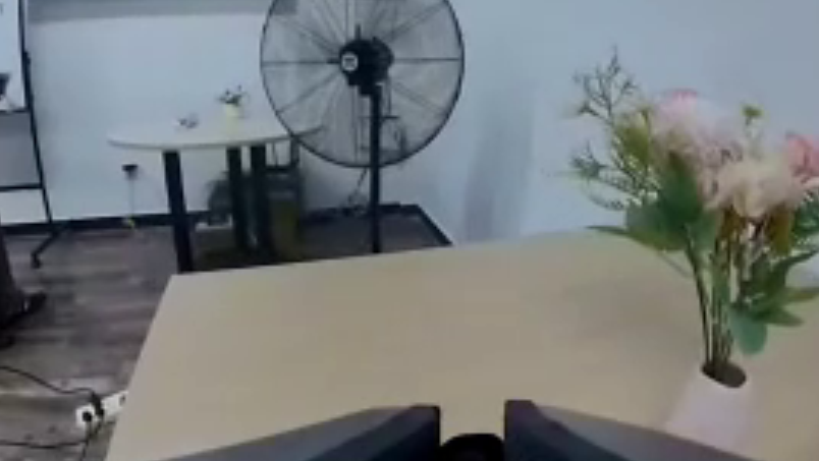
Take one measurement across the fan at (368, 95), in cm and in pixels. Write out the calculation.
Physical size ~ 71.3 cm
Endpoints: (263, 41), (437, 130)
Size in the image = sqrt((437 - 263)**2 + (130 - 41)**2) = 195 px
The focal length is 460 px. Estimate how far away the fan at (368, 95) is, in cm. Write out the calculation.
Distance = focal length * physical size / size in the image = 460 * 71.3 / 195 = 168.2 cm
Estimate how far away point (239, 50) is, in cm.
245.7
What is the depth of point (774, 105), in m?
0.774
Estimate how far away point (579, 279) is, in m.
0.683
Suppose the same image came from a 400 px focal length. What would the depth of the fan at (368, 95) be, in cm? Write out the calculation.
Distance = focal length * physical size / size in the image = 400 * 71.3 / 195 = 146.3 cm
